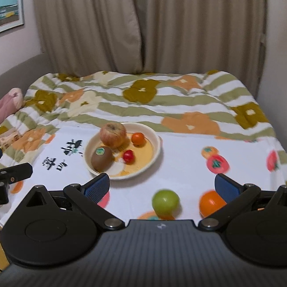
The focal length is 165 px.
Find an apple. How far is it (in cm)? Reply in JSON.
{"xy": [113, 134], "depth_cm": 39.0}
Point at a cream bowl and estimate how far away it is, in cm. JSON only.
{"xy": [157, 143], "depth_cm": 40.5}
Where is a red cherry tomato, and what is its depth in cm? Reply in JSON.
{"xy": [128, 156], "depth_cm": 37.9}
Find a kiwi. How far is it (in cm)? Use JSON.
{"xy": [102, 158], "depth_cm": 35.8}
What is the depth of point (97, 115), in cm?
89.7
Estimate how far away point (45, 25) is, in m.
1.077
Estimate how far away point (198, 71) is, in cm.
132.5
